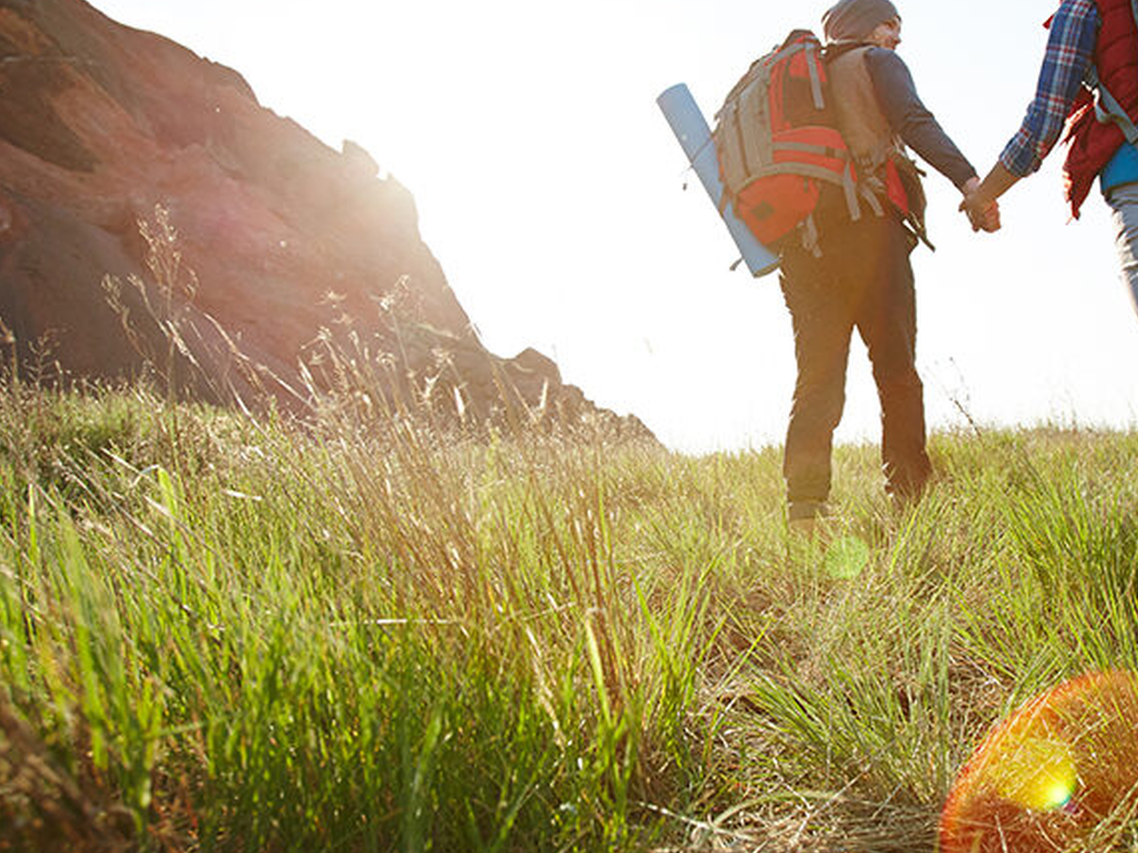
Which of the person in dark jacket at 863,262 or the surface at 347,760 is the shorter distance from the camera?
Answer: The surface at 347,760.
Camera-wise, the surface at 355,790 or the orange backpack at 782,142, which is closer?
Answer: The surface at 355,790.
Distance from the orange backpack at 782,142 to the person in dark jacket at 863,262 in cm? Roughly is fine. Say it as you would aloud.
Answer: Forty-four centimetres.
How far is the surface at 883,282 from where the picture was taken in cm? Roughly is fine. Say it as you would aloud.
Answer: Three hundred twenty-three centimetres.
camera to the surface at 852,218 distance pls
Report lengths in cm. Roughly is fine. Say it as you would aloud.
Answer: Three hundred nineteen centimetres.
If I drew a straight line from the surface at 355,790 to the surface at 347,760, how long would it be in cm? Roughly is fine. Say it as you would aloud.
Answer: Four centimetres.
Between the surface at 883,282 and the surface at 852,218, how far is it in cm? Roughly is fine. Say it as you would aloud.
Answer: Twenty-two centimetres.
